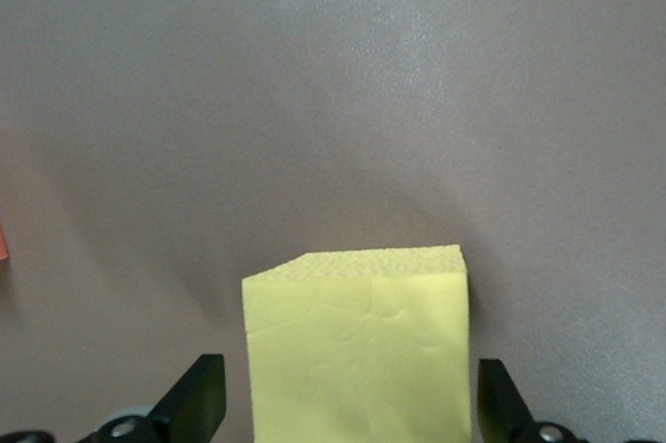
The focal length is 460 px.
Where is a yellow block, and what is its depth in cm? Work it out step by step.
Position in the image: (359, 333)
Endpoints: (251, 378), (468, 367)
Span in pixels = √((468 − 251)² + (378 − 367)²) = 217 px
Actual span ≈ 5.8 cm
Depth = focal length × actual span ÷ span in pixels = 460 × 5.8 ÷ 217 = 12.3 cm
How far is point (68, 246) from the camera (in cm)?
19.6
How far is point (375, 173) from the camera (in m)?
0.177
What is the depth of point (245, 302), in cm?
12.5
